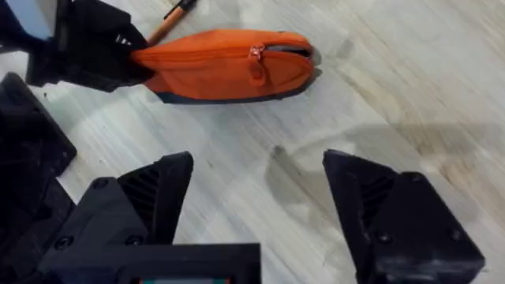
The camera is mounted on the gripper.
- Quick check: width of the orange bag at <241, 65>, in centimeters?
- around 8.3 centimeters
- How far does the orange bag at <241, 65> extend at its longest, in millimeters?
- around 191 millimeters
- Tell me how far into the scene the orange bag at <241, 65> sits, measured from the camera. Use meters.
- around 0.309 meters
